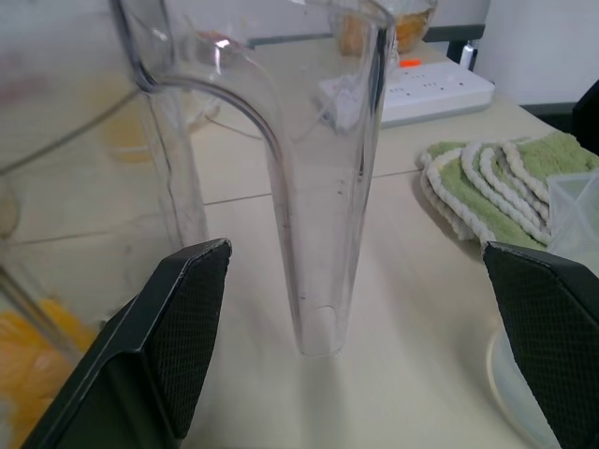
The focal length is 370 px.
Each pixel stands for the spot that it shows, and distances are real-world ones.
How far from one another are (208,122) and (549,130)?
1.144ft

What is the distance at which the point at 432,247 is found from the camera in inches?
9.86

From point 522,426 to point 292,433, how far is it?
0.11 meters

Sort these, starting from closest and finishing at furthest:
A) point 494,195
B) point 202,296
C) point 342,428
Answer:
1. point 202,296
2. point 342,428
3. point 494,195

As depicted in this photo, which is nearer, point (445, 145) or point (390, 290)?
point (390, 290)

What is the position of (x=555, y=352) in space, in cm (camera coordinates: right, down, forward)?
(5.1, 2.5, 7.1)

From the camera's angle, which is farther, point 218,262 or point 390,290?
point 390,290

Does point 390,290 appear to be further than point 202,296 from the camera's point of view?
Yes

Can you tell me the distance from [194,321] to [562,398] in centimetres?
7.3

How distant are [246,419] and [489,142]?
29.1 cm

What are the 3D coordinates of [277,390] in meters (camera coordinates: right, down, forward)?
(-0.009, 0.080, 0.178)

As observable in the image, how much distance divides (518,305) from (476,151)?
0.26 meters

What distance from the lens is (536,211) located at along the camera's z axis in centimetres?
25.8

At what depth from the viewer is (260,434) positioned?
0.16 m

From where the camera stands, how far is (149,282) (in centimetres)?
7.3

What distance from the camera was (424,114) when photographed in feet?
1.25

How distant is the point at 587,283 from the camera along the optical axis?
0.07 metres

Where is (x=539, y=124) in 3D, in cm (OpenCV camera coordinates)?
(25.3, -10.4, 37.6)

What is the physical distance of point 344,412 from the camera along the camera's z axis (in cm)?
17.1

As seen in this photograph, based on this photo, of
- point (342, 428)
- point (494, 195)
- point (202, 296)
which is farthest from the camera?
point (494, 195)

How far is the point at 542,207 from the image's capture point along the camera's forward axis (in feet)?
0.84

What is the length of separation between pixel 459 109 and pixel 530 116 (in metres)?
0.08

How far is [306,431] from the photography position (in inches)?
6.47
